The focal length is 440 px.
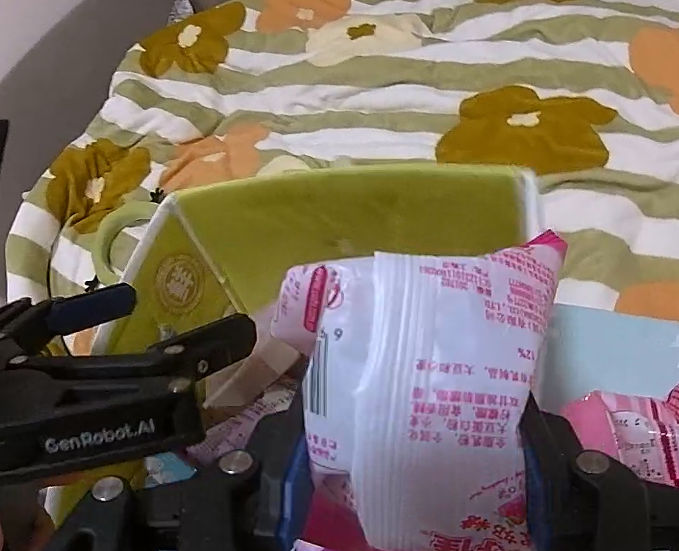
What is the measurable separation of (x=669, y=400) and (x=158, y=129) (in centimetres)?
98.0

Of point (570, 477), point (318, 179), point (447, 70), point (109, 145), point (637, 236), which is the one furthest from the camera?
point (109, 145)

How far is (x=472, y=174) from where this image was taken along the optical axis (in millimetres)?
217

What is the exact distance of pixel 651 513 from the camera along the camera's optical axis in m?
0.06

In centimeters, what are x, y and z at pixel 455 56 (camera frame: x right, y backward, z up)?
(19.8, -70.8, 39.6)

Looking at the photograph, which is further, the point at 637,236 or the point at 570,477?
the point at 637,236

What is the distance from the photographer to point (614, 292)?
1.354ft

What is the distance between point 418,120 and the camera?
0.68 metres

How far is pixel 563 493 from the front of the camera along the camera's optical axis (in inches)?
2.64

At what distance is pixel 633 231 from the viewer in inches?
17.45

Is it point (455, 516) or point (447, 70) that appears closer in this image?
point (455, 516)

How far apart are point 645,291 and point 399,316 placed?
442 mm

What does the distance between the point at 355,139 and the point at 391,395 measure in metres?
0.68

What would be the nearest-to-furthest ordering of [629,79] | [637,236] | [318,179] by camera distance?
[318,179] → [637,236] → [629,79]

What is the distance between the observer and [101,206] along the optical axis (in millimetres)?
800

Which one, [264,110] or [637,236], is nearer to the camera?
[637,236]

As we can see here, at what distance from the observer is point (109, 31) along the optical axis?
1020 mm

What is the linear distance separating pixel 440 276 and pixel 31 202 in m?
0.90

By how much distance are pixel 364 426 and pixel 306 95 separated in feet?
2.73

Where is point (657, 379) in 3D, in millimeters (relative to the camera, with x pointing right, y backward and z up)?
(197, -221, -68)

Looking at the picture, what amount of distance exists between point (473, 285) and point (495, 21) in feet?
2.77

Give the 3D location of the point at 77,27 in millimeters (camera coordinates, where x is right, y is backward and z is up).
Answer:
(-773, -942, 672)

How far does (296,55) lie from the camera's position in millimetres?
896
